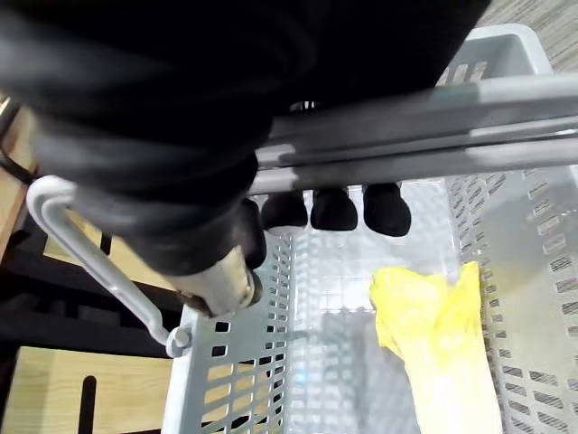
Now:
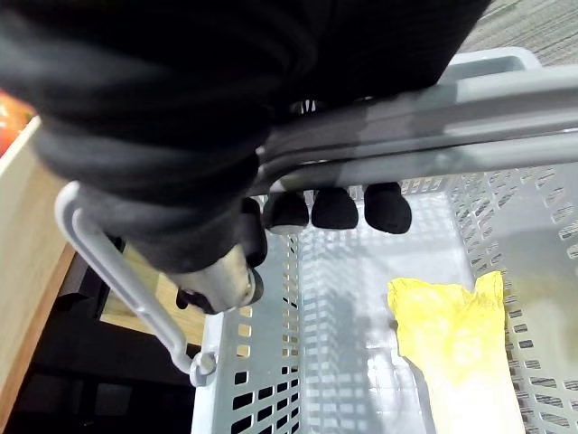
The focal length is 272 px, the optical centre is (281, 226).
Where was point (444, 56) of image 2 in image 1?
on the gripper
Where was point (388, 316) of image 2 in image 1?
hidden
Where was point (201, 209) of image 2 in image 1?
on the gripper
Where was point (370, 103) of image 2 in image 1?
on the gripper
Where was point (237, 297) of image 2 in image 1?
on the gripper
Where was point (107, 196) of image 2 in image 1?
on the gripper
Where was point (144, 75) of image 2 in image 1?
on the gripper
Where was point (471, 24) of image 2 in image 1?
on the gripper
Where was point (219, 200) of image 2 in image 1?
on the gripper
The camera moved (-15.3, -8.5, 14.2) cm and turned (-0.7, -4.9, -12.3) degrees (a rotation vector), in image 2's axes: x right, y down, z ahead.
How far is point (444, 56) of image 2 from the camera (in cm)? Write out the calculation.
Same point in image 1: it moves with the camera, so can't triangulate
Estimated depth ≈ 6.2 cm
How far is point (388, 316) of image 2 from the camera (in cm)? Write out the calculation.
Same point in image 1: hidden, so can't triangulate
Estimated depth ≈ 30.1 cm
